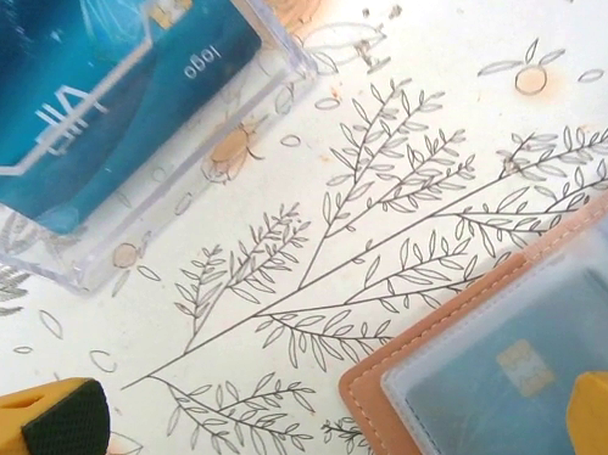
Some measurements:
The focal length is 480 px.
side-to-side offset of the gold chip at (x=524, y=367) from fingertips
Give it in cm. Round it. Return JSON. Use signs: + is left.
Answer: {"left_cm": -4}
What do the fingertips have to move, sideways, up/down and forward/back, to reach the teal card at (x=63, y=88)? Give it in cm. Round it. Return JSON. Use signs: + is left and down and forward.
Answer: {"left_cm": 7, "down_cm": -5, "forward_cm": 6}
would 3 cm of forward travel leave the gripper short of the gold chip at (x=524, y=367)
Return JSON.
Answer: {"value": false}
